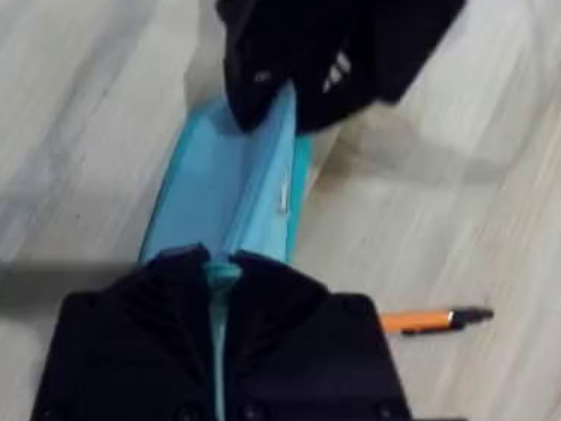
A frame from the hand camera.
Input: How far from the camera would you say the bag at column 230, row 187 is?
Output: 26.0 cm
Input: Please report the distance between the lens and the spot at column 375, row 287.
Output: 36.5 cm
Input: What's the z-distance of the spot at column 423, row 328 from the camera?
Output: 36.7 cm
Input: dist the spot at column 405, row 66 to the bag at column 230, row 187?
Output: 9.3 cm
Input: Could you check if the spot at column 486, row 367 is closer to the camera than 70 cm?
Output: yes
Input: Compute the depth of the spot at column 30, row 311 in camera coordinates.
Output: 29.5 cm
